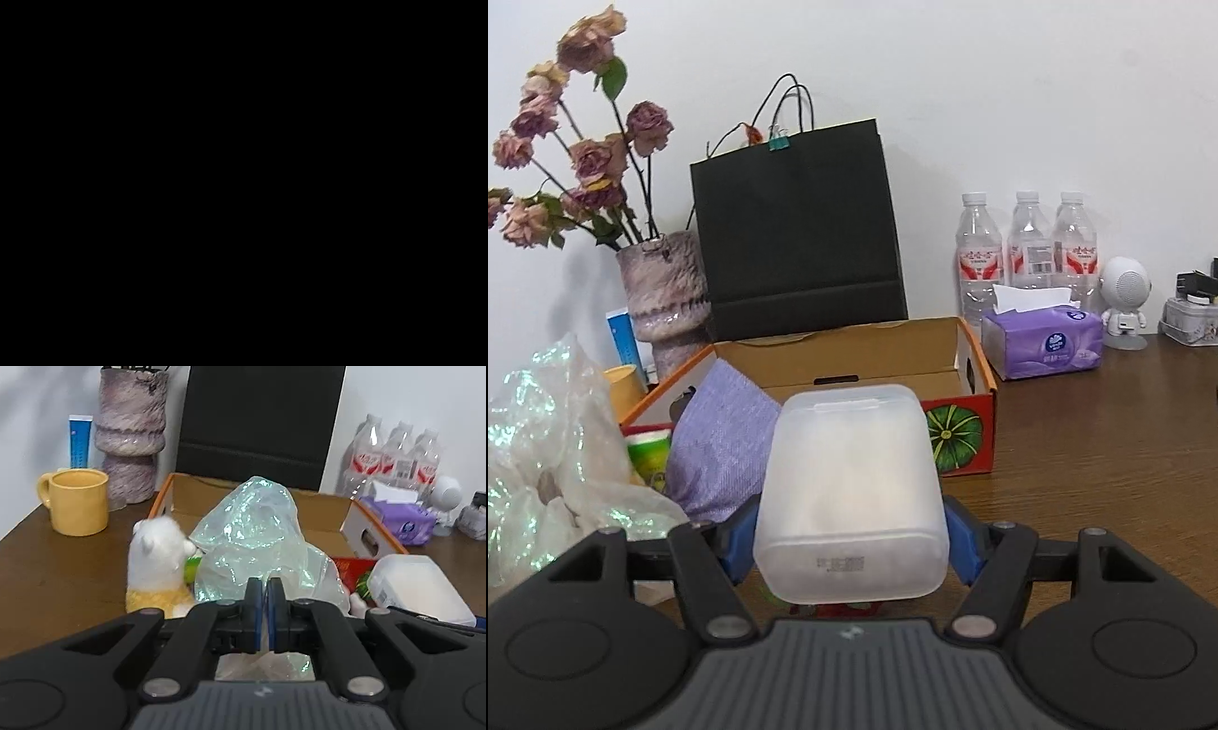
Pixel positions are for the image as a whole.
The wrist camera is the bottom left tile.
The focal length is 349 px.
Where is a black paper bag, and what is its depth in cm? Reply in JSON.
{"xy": [263, 415], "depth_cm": 56.6}
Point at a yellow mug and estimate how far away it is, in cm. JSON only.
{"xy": [78, 500], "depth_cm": 44.5}
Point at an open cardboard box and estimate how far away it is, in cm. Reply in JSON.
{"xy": [323, 521], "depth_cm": 63.5}
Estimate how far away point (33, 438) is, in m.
0.65
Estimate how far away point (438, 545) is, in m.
0.68
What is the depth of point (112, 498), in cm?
59.3
